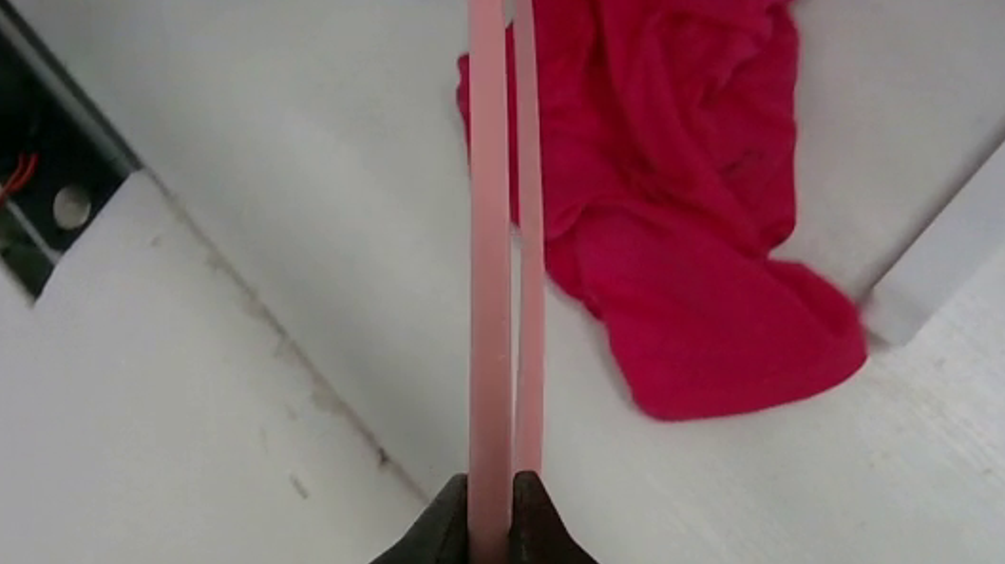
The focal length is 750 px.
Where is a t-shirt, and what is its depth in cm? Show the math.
Position in the image: (692, 158)
Opposite edges: (543, 182), (795, 156)
Size in pixels = sqrt((795 - 543)^2 + (182 - 156)^2) = 253 px
Physical size: about 12.4 cm
Depth = focal length * physical size / size in pixels = 750 * 12.4 / 253 = 36.8 cm
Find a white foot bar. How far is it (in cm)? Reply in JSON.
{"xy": [996, 196], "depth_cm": 35.1}
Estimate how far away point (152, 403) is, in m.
0.49
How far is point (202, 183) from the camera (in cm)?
48.4
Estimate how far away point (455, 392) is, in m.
0.44
